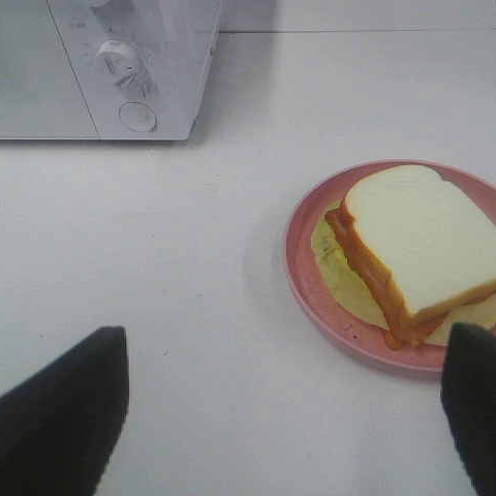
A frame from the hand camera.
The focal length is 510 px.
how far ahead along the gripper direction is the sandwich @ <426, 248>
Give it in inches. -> 9.9 inches.
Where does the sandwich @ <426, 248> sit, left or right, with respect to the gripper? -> Right.
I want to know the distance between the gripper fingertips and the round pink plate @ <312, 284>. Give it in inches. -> 11.6 inches.
